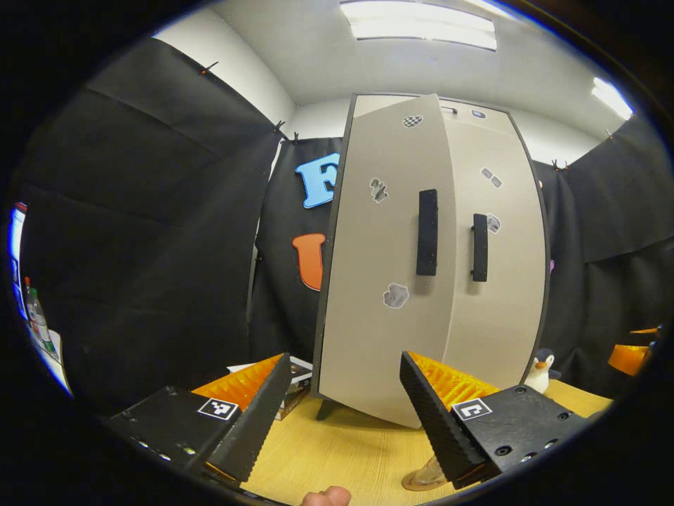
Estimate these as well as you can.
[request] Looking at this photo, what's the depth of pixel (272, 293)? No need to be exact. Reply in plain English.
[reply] In this image, the depth of pixel (272, 293) is roughly 102 cm.
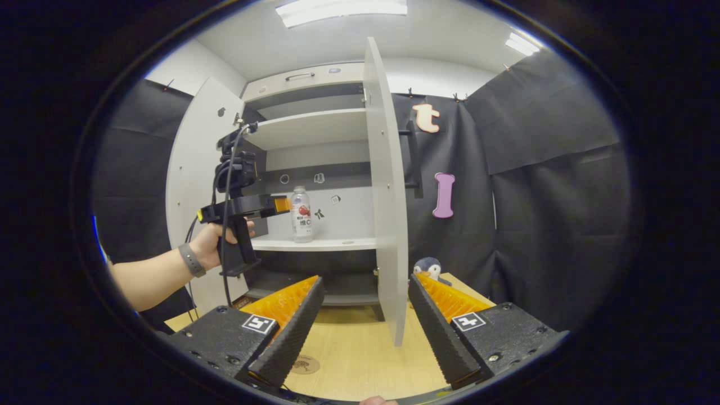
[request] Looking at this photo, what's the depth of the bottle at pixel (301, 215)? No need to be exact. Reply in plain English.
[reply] In this image, the depth of the bottle at pixel (301, 215) is roughly 61 cm.
